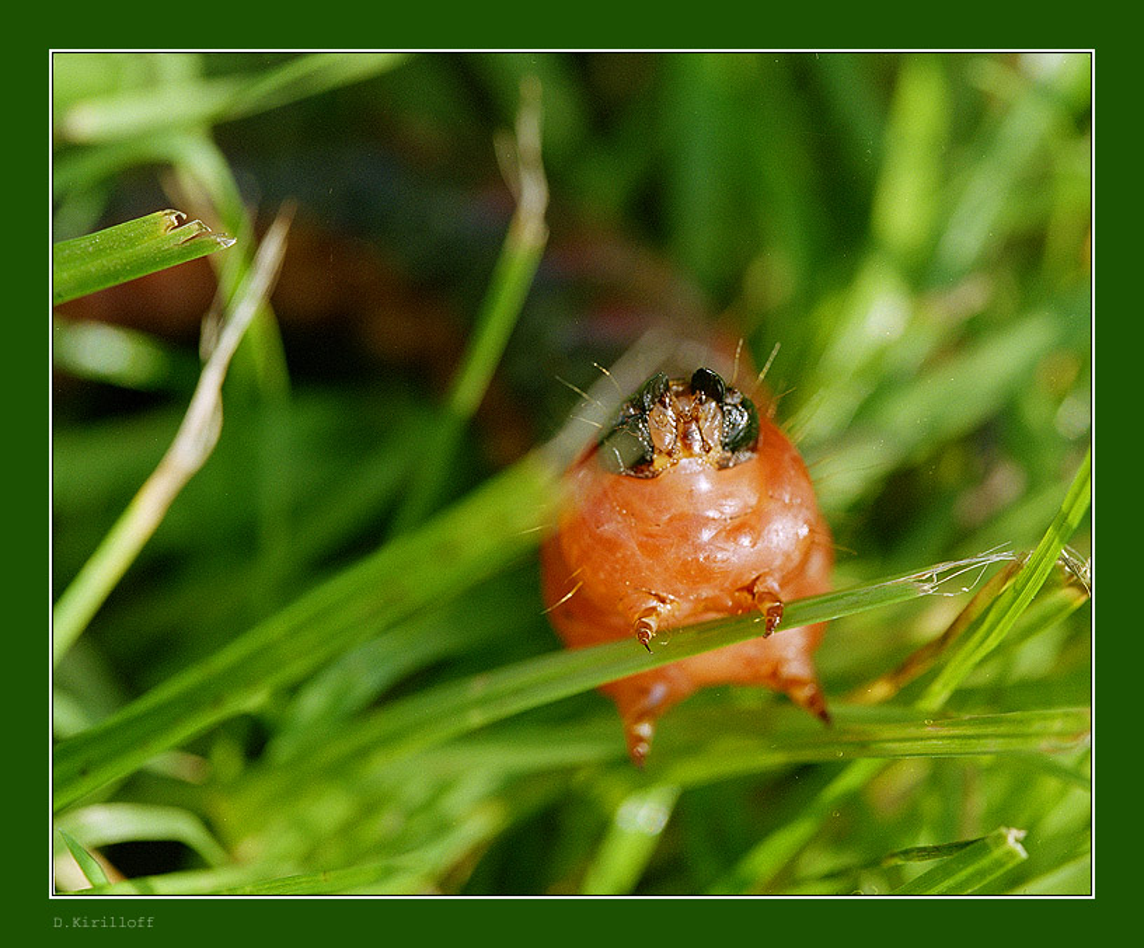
How broad is the larva's orange body at (690, 546)?
=> Roughly 1.2 centimeters.
Any idea how wide the grass blade at (318, 627) is?
=> Roughly 0.3 centimeters.
Tell me how far it is between the larva's orange body at (690, 546) and the broken grass stem at (174, 462).
=> Roughly 3.1 centimeters.
Distance from the grass blade at (318, 627) to the green grass blade at (586, 672)?
=> Roughly 1.6 centimeters.
